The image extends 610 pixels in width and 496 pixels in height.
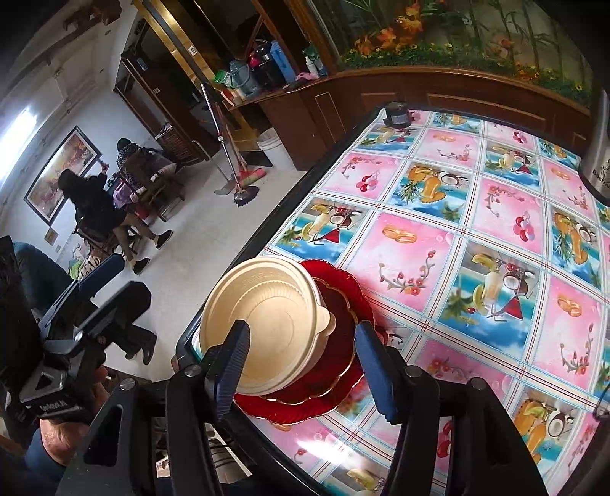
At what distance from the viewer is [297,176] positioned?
186.2 centimetres

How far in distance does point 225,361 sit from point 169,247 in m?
2.518

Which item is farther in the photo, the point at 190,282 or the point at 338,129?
the point at 190,282

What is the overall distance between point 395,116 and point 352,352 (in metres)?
0.513

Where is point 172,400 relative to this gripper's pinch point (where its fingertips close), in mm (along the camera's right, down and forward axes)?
(-44, 9, -70)

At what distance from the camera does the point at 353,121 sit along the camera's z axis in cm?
131.3

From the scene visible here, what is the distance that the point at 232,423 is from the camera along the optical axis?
254 mm

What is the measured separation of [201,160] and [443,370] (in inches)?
159.67

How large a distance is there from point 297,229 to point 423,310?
0.812 feet

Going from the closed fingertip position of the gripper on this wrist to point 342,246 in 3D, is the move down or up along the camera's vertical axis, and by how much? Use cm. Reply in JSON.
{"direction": "up", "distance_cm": 6.1}

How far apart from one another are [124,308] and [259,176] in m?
2.207

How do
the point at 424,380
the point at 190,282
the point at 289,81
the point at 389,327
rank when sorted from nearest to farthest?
the point at 424,380 → the point at 389,327 → the point at 289,81 → the point at 190,282

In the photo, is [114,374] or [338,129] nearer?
[114,374]

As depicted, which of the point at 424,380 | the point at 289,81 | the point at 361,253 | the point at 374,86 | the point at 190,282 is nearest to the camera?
the point at 424,380

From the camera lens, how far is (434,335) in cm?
22.5

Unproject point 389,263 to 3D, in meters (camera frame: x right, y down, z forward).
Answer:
(0.118, 0.000, 0.299)

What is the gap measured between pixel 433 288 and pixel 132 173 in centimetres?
301.2

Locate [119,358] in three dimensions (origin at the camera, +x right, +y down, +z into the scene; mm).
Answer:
(-1773, 933, 1622)

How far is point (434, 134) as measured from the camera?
0.404 m

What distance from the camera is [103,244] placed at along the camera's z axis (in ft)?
7.919

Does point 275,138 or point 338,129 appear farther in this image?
point 275,138

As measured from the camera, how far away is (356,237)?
1.129 feet

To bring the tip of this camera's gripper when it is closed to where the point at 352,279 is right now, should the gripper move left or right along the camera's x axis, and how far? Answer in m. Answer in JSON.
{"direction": "right", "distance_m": 0.056}

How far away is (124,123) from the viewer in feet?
9.747

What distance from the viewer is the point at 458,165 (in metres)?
0.330

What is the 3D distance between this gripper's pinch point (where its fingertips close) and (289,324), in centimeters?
11.6

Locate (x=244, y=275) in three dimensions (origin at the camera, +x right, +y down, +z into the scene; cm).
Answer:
(-6.6, 1.5, 26.4)
